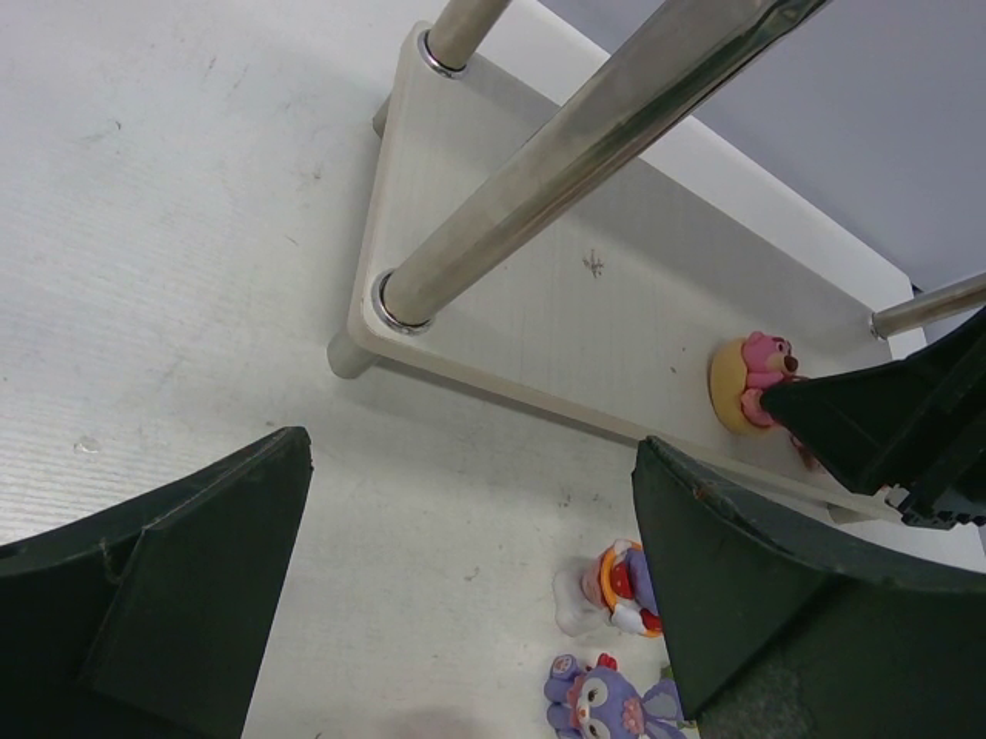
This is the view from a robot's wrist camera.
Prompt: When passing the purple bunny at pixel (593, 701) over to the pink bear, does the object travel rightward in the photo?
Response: Yes.

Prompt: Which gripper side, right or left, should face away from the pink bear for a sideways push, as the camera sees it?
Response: Left.

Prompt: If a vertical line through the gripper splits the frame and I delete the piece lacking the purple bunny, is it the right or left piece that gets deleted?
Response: Left.

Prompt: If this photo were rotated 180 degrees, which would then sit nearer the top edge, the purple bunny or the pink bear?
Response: The purple bunny.

